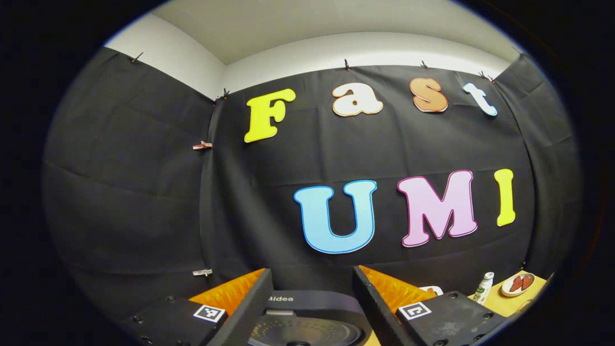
- How far away from the viewer does pixel (223, 100) sit?
1: 100.7cm
2: 14.8cm
3: 53.2cm
4: 28.1cm
- 1
- Looking at this photo, what's the depth of pixel (380, 155)?
1: 128.1cm
2: 69.0cm
3: 37.2cm
- 2
- Tell me the distance from the viewpoint to pixel (325, 80).
1: 49.0cm
2: 85.6cm
3: 149.6cm
- 2
- If I'm looking through this camera, how far away is pixel (257, 119)?
1: 88.6cm
2: 50.7cm
- 1
- Which is closer to where the photo was taken from, pixel (229, 258) or pixel (398, 312)?
1: pixel (398, 312)
2: pixel (229, 258)
- 1
